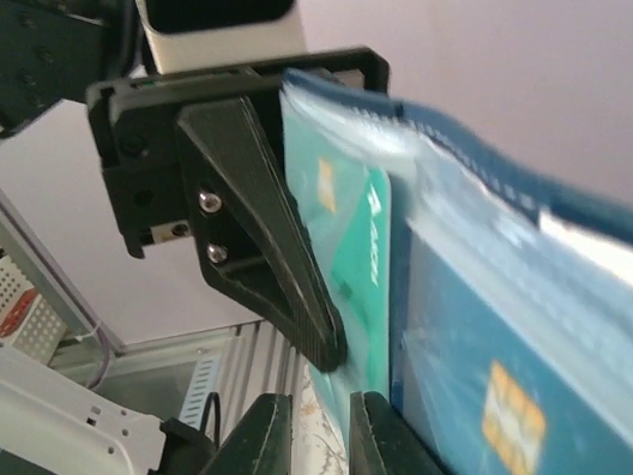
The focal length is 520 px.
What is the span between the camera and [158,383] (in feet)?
2.389

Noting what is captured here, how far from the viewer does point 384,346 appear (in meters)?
0.098

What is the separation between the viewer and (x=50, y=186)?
64.9cm

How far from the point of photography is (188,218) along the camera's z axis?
18.3 cm

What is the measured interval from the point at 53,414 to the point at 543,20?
0.545 metres

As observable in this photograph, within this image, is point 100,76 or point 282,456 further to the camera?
point 100,76

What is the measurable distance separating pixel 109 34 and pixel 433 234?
0.189 metres

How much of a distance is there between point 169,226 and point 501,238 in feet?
0.454

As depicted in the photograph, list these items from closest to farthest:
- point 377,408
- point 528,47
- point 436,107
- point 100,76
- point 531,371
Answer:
1. point 531,371
2. point 377,408
3. point 100,76
4. point 528,47
5. point 436,107

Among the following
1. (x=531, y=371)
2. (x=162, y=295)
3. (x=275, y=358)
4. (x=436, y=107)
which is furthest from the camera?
(x=162, y=295)

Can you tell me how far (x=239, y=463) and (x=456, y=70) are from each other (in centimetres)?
52.4

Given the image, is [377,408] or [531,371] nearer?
[531,371]

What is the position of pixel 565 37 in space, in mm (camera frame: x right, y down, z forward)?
(243, -195, 499)

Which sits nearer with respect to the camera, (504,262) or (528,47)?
(504,262)

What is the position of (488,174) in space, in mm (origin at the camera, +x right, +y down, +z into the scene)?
(23, -9, 69)

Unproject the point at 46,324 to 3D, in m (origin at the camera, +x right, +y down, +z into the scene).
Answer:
(-0.454, 0.146, 0.860)

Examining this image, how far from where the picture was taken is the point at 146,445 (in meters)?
0.416

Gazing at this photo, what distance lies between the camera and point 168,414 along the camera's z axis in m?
0.674

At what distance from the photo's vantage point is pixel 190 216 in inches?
7.17

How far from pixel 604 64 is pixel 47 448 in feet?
1.977

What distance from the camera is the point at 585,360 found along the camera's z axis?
0.180 ft

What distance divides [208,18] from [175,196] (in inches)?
2.31

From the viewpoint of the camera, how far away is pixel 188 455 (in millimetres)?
440
